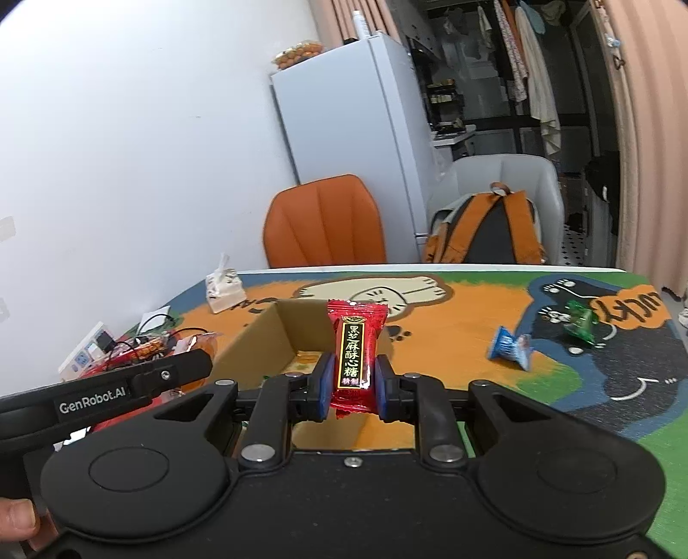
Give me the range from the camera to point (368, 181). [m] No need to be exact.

roughly 1.3m

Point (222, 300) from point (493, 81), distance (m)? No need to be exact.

roughly 3.3m

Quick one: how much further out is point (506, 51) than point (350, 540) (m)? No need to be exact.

roughly 1.7m

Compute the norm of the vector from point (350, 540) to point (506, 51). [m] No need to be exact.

roughly 2.7m

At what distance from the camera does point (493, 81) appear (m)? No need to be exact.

roughly 2.5m

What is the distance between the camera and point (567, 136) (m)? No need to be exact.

roughly 2.4m

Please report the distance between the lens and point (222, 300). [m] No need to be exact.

roughly 0.7m

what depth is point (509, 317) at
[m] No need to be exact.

roughly 0.4m

